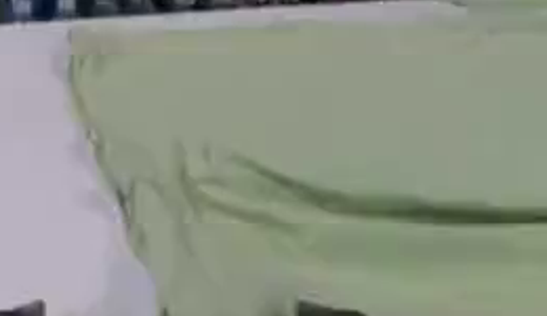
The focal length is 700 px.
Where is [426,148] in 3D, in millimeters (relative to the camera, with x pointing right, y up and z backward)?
(76, 5, -382)

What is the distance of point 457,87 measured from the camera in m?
0.45

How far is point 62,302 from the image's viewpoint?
0.25 meters

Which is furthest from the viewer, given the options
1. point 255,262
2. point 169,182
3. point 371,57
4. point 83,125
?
point 371,57

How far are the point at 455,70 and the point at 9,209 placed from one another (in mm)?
305

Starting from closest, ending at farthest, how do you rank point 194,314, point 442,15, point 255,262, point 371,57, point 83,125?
point 194,314 → point 255,262 → point 83,125 → point 371,57 → point 442,15

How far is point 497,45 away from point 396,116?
15.4 centimetres

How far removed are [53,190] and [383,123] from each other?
0.618ft

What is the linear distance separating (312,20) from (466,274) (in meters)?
0.29

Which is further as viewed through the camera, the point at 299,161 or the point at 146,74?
the point at 146,74

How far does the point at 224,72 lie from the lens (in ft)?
1.43

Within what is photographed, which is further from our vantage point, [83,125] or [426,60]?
[426,60]

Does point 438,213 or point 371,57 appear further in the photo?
point 371,57

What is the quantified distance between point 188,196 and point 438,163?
131mm

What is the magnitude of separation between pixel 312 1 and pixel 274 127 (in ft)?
3.47

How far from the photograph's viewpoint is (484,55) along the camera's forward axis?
1.664ft

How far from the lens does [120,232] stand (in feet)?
0.94

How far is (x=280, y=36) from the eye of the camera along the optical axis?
49.8 cm

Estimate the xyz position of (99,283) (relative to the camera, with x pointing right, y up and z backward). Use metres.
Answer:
(-0.067, -0.048, -0.260)

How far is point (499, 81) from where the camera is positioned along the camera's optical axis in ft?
1.54

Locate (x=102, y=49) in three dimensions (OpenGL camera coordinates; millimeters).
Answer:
(-115, 73, -454)

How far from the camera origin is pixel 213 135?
1.208ft

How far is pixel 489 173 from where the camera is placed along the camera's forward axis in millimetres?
367
